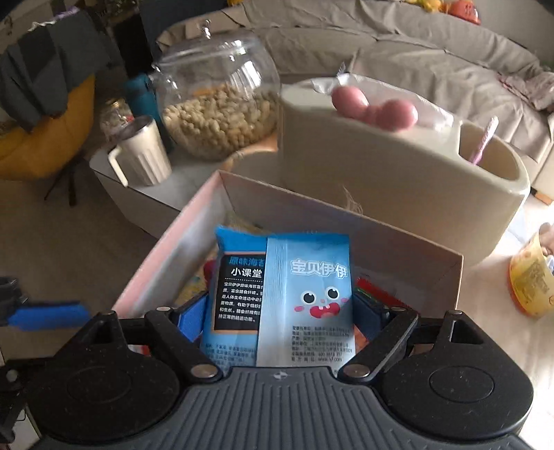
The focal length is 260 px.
- Which has the larger depth value, the blue snack packet near (305, 294) or the box near (346, 225)?
= box
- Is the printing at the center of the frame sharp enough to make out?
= Yes, the larger printed characters there are clear enough to read.
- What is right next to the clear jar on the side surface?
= A white mug-like container with a handle sits just left of the jar.
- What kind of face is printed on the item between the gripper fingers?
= It's a cartoon face with small eyes and pink-red coloring around the mouth.
- Give the depth of the surface at (388, 133) relative to the camera. (in inches) Leave out the unit.
= 6.2
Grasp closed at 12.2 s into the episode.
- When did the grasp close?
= 12.2 s into the episode
- Is the camera more than 3 inches away from the surface at (232, 250)? Reply YES or NO.
= YES
- Estimate the distance that separates the surface at (257, 347) and the box near (346, 225). (in inches) Leave out the unit.
= 3.9
